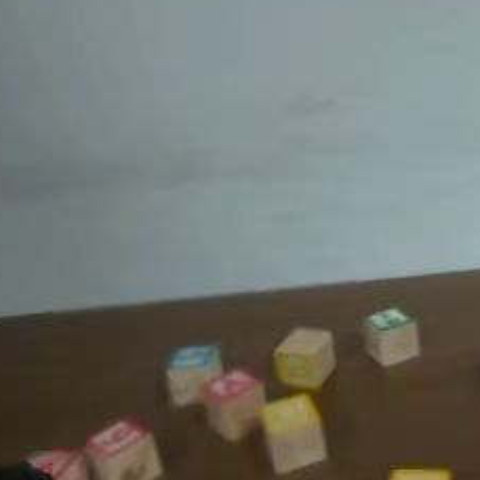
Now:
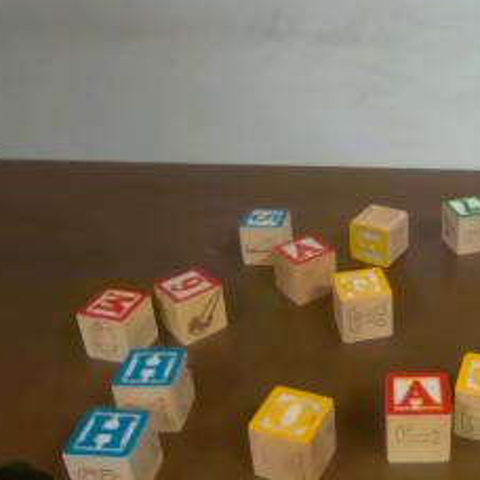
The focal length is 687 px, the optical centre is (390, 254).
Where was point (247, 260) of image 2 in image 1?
[177, 401]
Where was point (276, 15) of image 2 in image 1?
[187, 158]
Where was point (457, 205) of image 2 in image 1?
[378, 318]
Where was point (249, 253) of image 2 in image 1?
[179, 395]
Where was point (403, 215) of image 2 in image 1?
[326, 336]
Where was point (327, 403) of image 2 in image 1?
out of view
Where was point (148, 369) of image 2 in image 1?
out of view
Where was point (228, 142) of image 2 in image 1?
[153, 281]
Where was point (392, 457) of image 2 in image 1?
out of view
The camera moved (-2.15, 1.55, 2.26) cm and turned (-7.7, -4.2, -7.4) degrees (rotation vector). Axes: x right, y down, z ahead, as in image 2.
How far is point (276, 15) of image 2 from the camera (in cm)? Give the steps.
Match in image 1: (187, 158)
Lens distortion: small
With the camera's turn undone = (187, 158) rotated by (7.7, 4.2, 7.4) degrees = (255, 42)
Parallax in y = 42 - 15 = 27 px
Pixels from centre = 42 - 254 = -212 px
Depth = (focal length * move down - pixels from centre * move ahead) / parallax = (687 * 1.55 - (-212) * 2.26) / 27 = (1064.85 - (-479.12)) / 27 = 1543.97 / 27 = 57.2 cm
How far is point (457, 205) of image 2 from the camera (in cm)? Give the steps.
Match in image 1: (378, 318)
Lens distortion: small
With the camera's turn undone = (378, 318) rotated by (7.7, 4.2, 7.4) degrees = (426, 227)
Parallax in x = 426 - 457 = -31 px
Pixels from centre = 426 - 390 = 36 px
Depth = (focal length * move right - pixels from centre * move ahead) / parallax = (687 * (-2.15) - 36 * 2.26) / (-31) = (-1477.05 - 81.36) / (-31) = -1558.41 / (-31) = 50.3 cm
